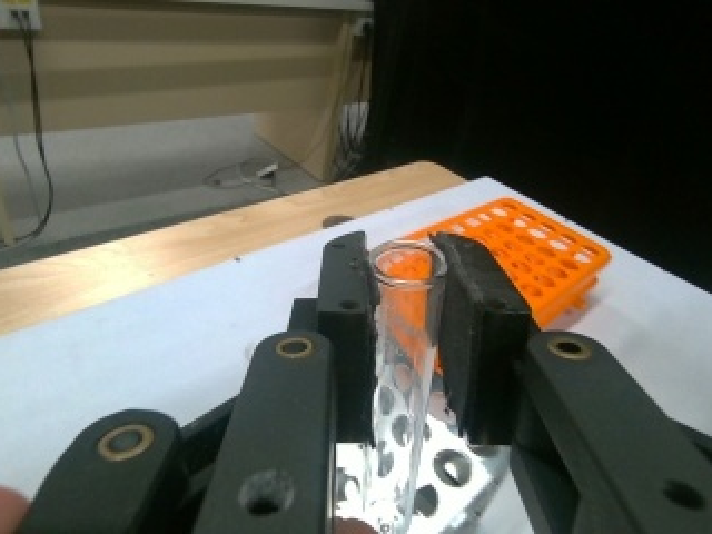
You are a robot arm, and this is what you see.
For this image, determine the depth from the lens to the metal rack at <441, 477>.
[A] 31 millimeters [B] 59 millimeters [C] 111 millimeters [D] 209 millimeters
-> [D]
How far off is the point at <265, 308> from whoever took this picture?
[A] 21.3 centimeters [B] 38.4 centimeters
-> [B]
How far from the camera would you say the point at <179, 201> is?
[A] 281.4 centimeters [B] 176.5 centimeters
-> [B]
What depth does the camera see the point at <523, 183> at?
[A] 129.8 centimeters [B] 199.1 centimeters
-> [A]
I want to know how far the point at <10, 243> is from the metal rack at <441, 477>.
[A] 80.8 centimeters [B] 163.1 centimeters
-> [B]
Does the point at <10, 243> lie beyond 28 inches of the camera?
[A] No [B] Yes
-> [B]
